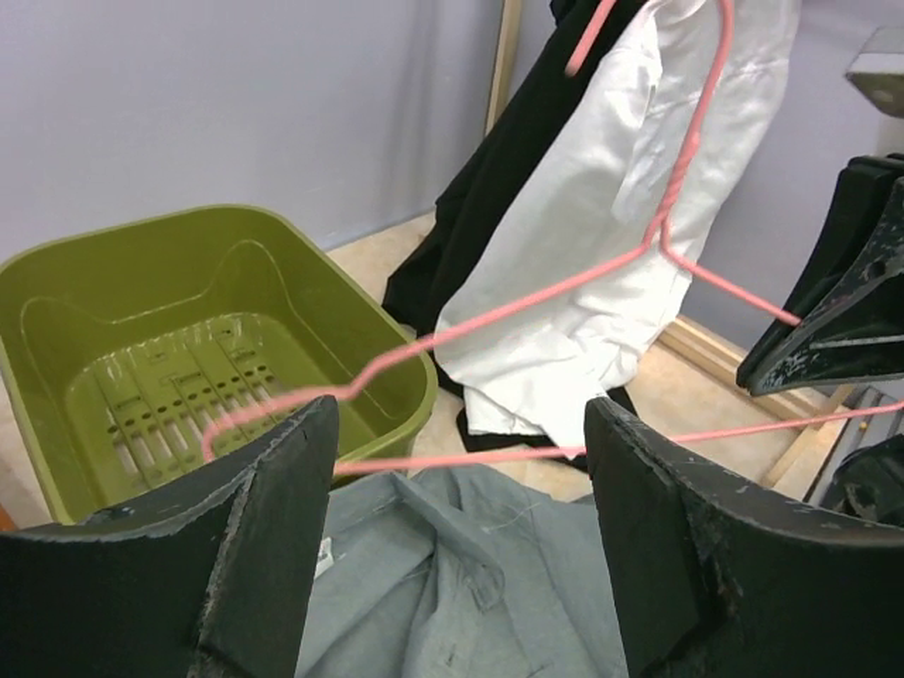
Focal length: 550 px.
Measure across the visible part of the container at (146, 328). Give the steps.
Actual size ≈ 27.9 cm
Edge pixels: (11, 403), (335, 266)
Size in the image = √((335 − 11)² + (403 − 266)²) = 352 px
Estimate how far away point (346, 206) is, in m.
0.898
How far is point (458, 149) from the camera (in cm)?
101.5
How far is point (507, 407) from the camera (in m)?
0.619
